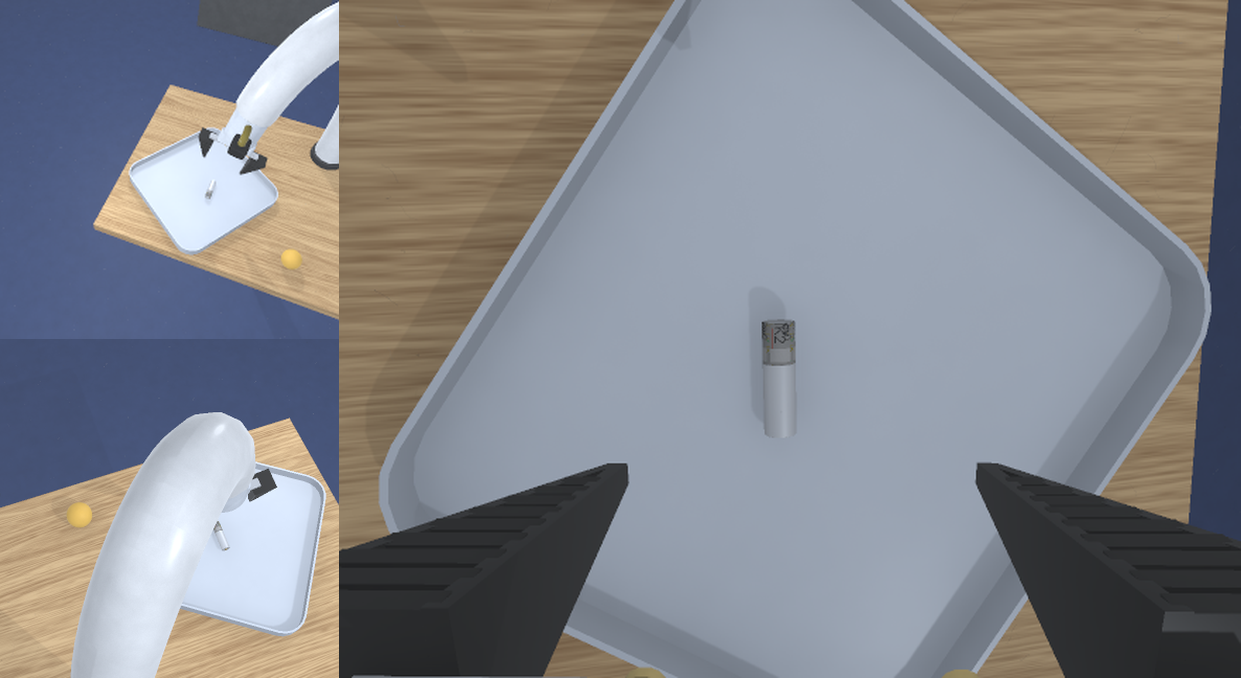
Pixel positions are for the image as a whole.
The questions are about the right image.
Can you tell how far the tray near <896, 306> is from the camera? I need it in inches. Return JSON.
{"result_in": 9.6}
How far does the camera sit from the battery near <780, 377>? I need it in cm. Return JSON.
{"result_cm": 22.5}
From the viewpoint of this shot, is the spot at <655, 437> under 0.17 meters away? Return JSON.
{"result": false}
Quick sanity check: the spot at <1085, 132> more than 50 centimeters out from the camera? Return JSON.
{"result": false}
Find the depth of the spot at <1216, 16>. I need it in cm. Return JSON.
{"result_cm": 25.2}
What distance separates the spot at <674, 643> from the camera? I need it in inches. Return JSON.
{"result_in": 9.8}
